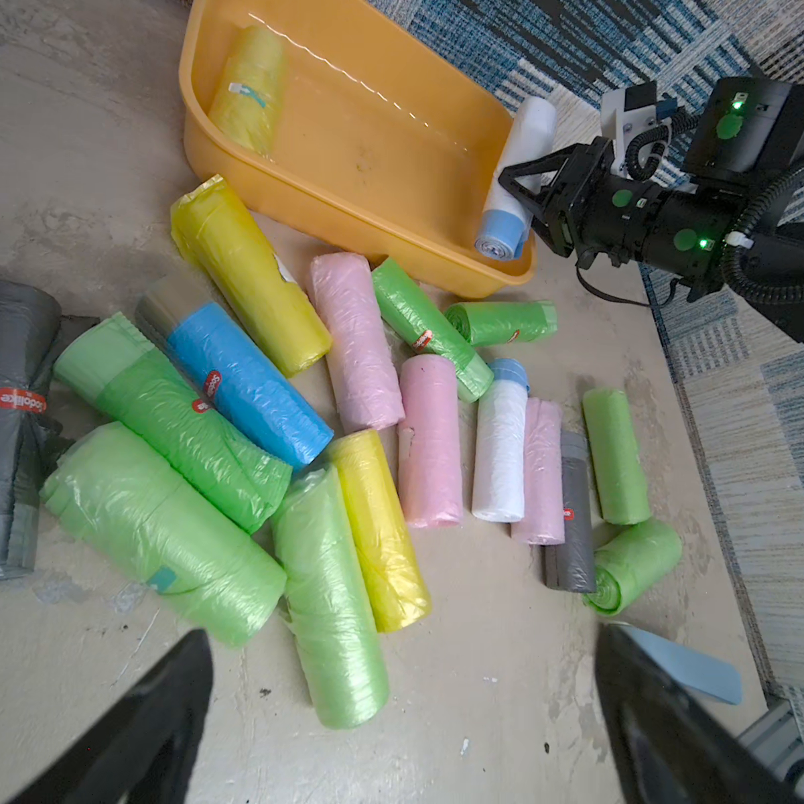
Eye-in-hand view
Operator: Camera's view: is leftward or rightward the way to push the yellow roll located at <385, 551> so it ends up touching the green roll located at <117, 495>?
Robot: leftward
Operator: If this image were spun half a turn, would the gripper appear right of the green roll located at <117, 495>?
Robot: no
